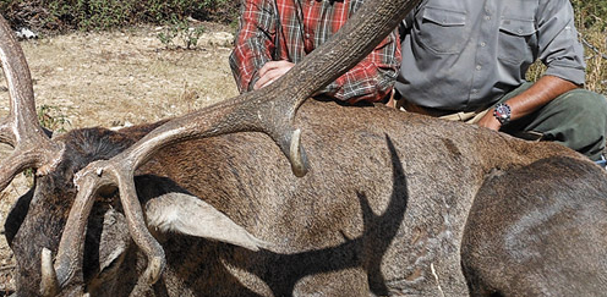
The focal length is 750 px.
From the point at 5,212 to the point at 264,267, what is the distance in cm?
254

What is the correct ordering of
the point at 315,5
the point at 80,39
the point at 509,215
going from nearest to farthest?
1. the point at 509,215
2. the point at 315,5
3. the point at 80,39

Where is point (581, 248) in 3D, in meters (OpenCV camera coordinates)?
(1.54, 0.56, 4.37)

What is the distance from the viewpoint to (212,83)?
400 inches

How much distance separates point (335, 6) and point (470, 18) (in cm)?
105

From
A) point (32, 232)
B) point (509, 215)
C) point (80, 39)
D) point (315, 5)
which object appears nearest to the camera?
point (32, 232)

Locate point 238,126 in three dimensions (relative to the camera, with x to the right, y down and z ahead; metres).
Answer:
(-0.32, -0.11, 3.69)

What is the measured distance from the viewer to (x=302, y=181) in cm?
440

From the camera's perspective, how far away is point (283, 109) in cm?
365

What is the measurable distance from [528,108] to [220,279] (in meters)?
2.84

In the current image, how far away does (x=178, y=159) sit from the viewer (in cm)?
402

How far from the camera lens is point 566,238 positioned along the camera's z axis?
4.40 m

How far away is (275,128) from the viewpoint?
3605mm

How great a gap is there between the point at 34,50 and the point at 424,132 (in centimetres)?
745

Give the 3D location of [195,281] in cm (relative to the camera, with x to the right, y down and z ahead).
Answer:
(-60, 74, 411)

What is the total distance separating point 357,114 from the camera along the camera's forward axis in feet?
16.2

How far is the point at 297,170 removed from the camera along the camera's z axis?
3380 mm

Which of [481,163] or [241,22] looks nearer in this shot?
[481,163]

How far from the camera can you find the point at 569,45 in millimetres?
5923

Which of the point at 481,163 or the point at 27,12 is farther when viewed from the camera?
the point at 27,12

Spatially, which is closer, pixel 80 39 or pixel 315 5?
pixel 315 5

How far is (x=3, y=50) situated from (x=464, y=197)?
285 centimetres

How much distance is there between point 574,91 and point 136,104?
191 inches
